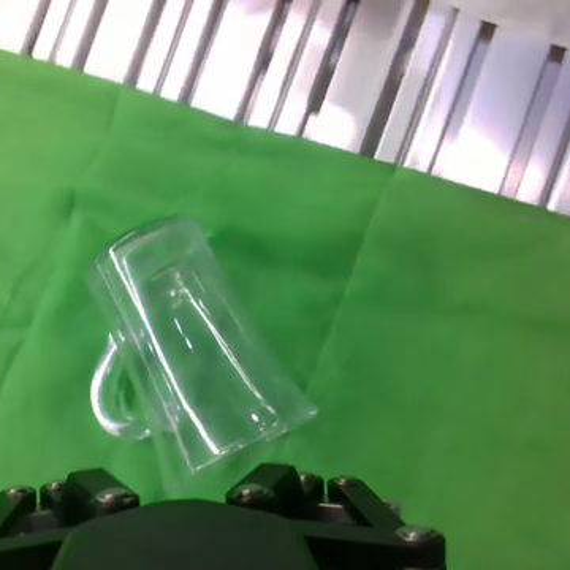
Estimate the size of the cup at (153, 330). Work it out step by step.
Physical size: about 13.8 cm
Edge pixels: (103, 253), (232, 452)
Size in the image = sqrt((232 - 103)^2 + (452 - 253)^2) = 237 px
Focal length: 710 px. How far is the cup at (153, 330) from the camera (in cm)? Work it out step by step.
Distance from the camera = focal length * physical size / size in the image = 710 * 13.8 / 237 = 41.3 cm
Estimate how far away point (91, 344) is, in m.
0.432
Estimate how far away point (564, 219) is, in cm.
38.0
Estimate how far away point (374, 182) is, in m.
0.400
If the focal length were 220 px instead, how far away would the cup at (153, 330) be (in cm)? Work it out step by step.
Distance from the camera = focal length * physical size / size in the image = 220 * 13.8 / 237 = 12.8 cm
